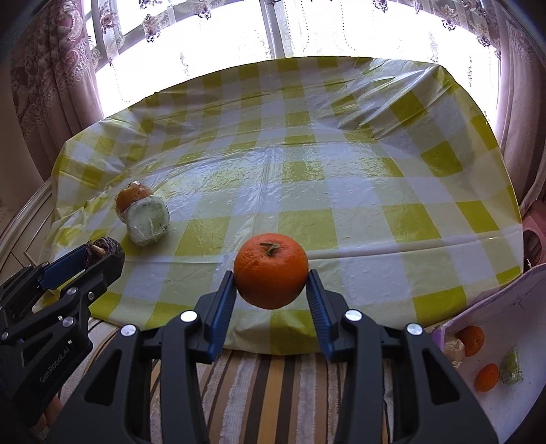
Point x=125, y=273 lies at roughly 20.4 centimetres from the camera.
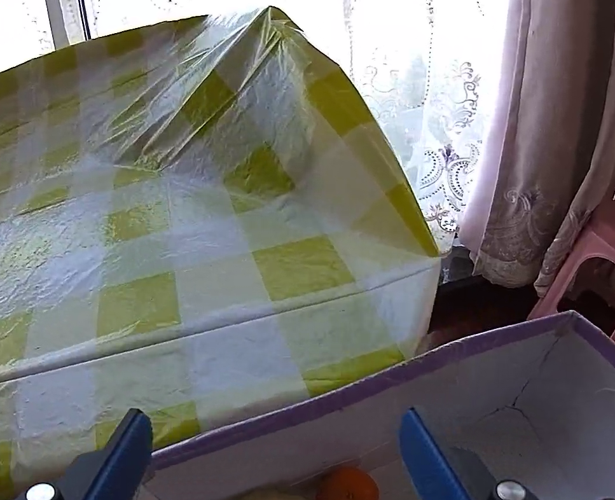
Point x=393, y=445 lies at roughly 24.4 centimetres from the camera.
